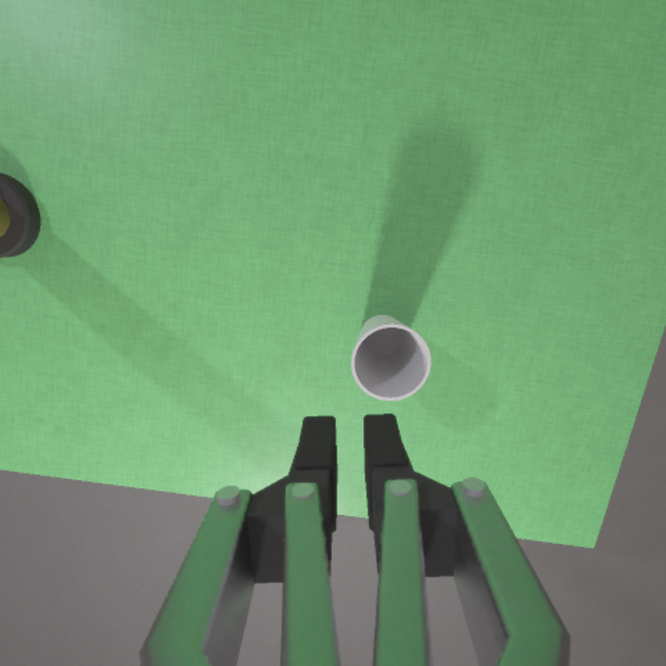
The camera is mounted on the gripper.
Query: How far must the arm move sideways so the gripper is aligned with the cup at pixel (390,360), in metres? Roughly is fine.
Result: right by 0.05
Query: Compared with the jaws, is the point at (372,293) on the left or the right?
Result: right
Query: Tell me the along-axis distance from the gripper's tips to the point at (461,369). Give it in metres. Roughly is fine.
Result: 0.37
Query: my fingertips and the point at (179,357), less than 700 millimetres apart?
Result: Yes.
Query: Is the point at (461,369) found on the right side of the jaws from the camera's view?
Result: Yes.
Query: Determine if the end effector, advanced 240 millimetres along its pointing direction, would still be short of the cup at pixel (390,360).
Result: Yes.
